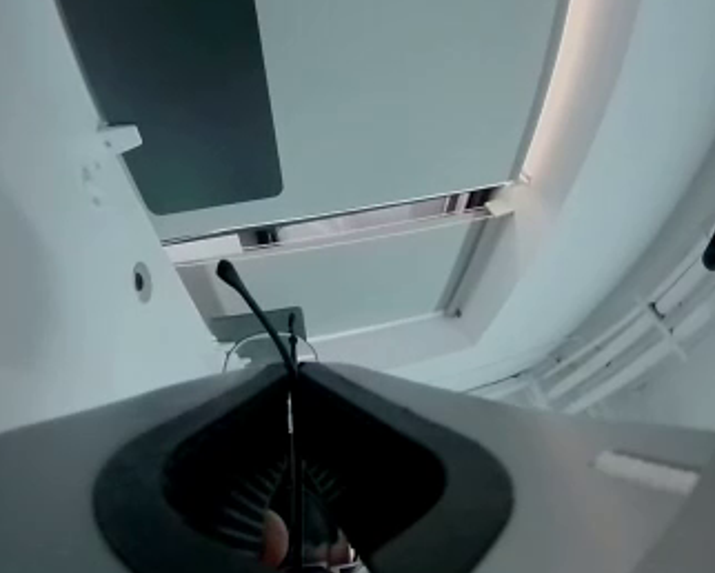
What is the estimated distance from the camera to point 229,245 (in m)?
0.962

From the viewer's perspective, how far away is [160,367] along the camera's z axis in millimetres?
514

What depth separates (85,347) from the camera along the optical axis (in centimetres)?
31.6

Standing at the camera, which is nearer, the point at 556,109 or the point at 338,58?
the point at 338,58

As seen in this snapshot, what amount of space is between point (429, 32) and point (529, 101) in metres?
0.348

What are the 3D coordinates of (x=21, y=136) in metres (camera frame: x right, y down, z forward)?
(-0.328, -0.130, 0.205)

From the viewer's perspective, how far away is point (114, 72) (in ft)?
0.956

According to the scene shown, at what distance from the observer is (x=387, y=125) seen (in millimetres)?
664

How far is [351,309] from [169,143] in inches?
39.19

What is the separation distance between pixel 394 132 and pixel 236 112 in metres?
0.398

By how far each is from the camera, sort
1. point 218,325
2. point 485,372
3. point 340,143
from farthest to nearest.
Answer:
1. point 485,372
2. point 218,325
3. point 340,143

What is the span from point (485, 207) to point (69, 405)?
45.09 inches

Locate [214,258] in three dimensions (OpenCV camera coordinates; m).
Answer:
(-0.420, -0.071, 0.928)

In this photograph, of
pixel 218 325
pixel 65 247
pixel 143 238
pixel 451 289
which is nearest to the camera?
pixel 65 247

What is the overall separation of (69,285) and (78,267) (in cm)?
2.9

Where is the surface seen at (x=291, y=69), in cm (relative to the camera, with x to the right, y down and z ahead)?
(-10.9, -38.5, 50.6)

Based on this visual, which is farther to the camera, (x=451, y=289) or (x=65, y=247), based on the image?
(x=451, y=289)

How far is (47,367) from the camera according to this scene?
248 millimetres

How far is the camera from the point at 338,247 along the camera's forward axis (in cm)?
99.3

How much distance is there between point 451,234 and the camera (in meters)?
1.085

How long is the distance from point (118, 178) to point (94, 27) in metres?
0.228

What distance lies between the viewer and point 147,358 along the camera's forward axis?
0.468m

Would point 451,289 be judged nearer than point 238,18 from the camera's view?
No
